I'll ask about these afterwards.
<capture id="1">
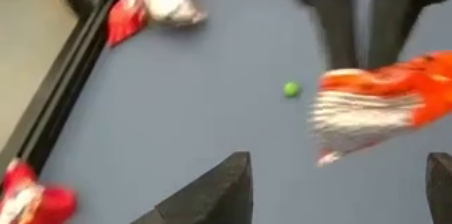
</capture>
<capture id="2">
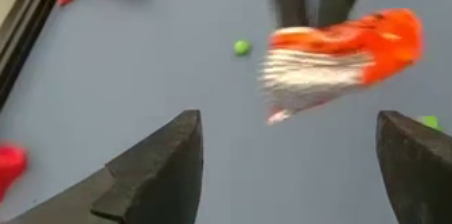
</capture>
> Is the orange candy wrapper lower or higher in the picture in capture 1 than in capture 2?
lower
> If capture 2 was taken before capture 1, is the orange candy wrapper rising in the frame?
no
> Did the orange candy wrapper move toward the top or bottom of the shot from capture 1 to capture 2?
top
